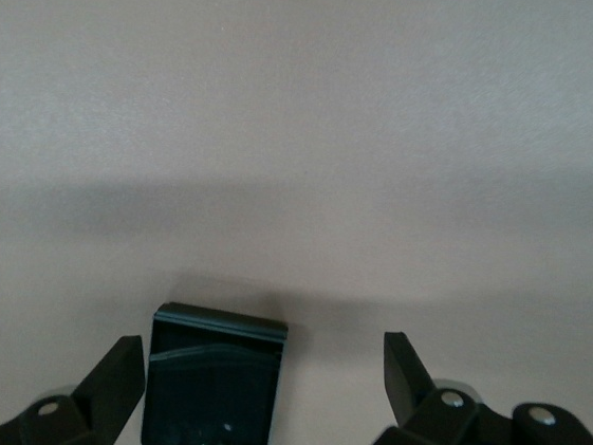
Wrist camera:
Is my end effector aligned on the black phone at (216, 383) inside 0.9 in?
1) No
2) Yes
1) No
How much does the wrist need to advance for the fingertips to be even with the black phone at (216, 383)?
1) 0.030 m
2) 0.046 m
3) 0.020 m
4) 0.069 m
2) 0.046 m
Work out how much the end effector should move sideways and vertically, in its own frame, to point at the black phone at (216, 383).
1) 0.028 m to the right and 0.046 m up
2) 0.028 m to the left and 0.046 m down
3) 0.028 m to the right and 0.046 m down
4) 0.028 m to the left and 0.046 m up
2) 0.028 m to the left and 0.046 m down
